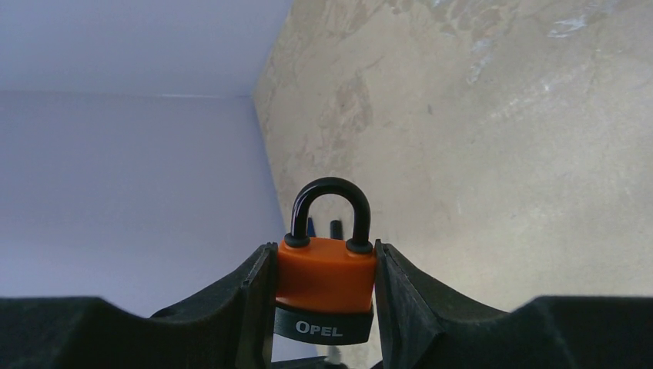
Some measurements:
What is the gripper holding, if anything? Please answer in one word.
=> Padlock
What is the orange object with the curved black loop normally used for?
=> It is used to lock things such as doors, gates or lockers.
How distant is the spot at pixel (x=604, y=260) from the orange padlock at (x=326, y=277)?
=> About 226 millimetres
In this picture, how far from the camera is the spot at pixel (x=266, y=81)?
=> About 745 millimetres
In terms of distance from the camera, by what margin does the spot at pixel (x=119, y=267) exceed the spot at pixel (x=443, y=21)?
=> About 284 millimetres
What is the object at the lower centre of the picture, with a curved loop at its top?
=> A padlock
